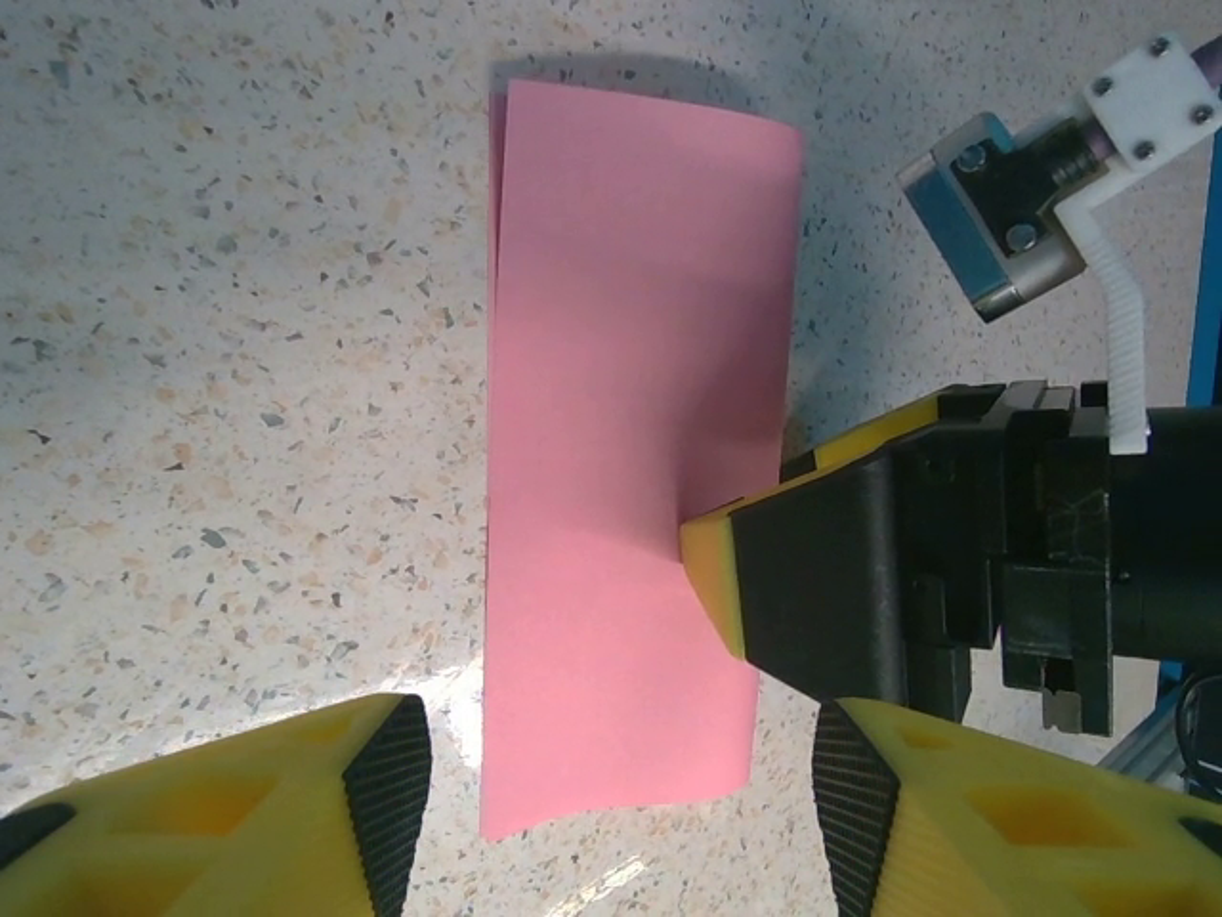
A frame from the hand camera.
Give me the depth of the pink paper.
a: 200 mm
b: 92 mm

a

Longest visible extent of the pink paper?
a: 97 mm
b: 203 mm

b

